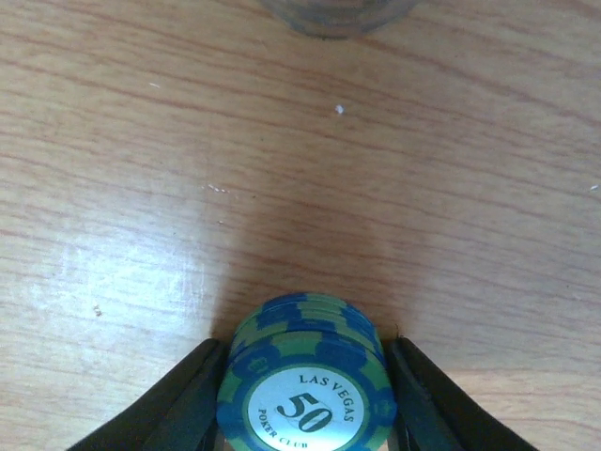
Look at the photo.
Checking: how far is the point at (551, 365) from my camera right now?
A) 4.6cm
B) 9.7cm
B) 9.7cm
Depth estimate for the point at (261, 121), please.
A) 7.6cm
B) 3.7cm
A) 7.6cm
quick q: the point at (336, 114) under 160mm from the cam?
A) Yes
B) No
A) Yes
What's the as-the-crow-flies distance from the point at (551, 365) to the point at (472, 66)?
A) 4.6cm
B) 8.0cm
B) 8.0cm
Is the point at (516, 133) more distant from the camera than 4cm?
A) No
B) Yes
B) Yes
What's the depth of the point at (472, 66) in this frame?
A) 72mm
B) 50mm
A) 72mm
